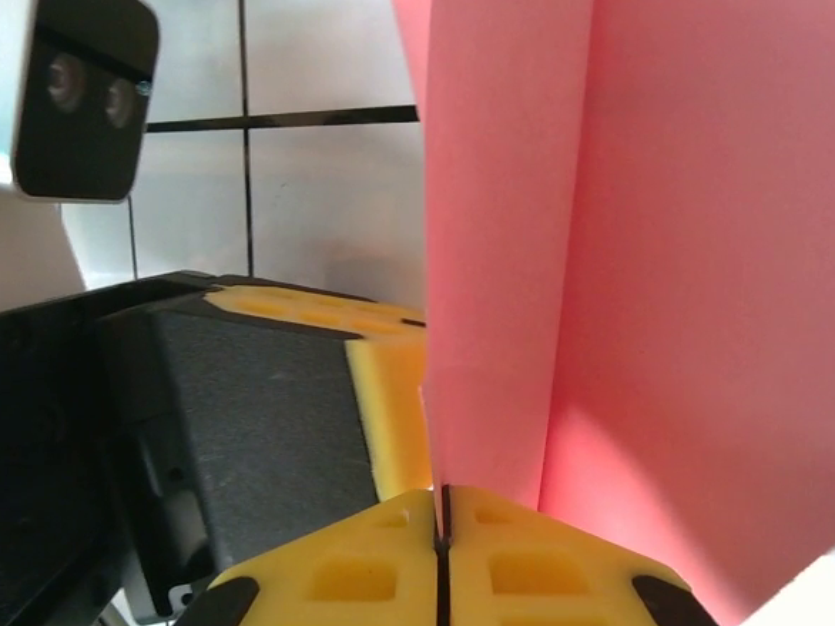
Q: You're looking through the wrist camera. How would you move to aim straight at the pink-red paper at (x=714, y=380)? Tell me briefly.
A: Move 4.8 cm to the right and 1.8 cm up.
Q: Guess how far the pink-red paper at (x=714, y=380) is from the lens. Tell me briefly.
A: That's 9.9 cm.
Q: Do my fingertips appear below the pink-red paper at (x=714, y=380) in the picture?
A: Yes.
